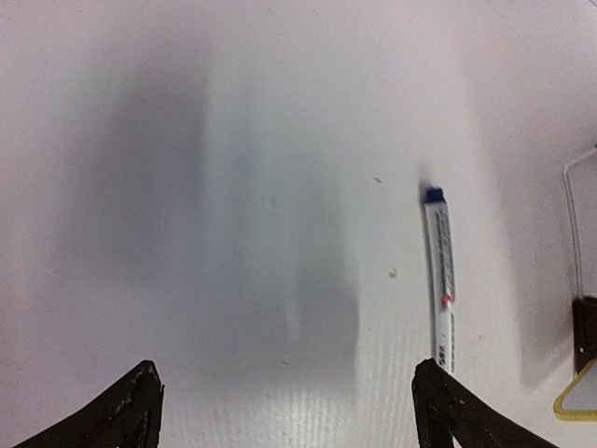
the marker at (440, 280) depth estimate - 144 mm
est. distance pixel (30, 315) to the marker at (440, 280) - 200 mm
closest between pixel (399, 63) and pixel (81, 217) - pixel (81, 217)
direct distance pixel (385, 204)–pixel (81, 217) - 139 mm
